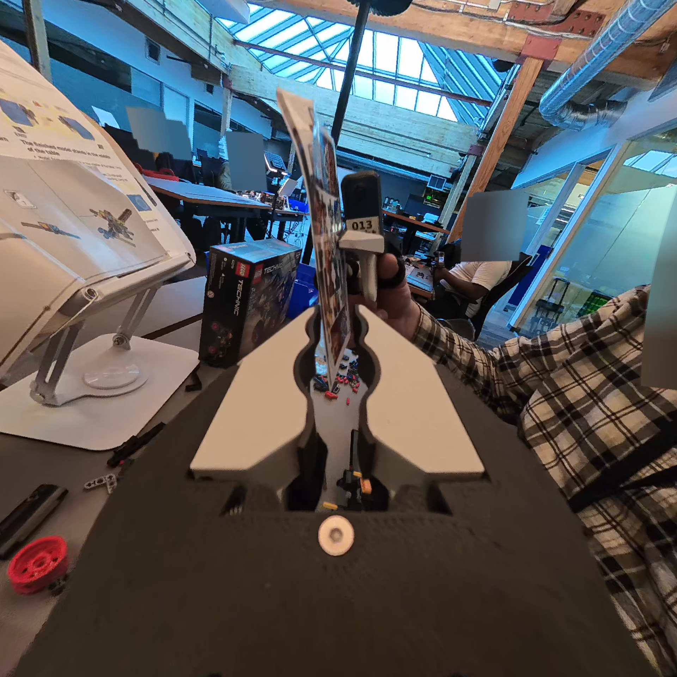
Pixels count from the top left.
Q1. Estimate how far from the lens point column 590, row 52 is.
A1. ~2.434 m.

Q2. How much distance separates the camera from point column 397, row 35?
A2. ~3.391 m.

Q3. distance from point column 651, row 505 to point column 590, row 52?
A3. ~3.880 m.

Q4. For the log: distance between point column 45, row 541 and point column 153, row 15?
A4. ~7.570 m.

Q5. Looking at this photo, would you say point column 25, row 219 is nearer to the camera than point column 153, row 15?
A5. Yes.

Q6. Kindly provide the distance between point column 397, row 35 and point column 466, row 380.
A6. ~4.754 m.

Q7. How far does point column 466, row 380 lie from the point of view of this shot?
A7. ~0.423 m.

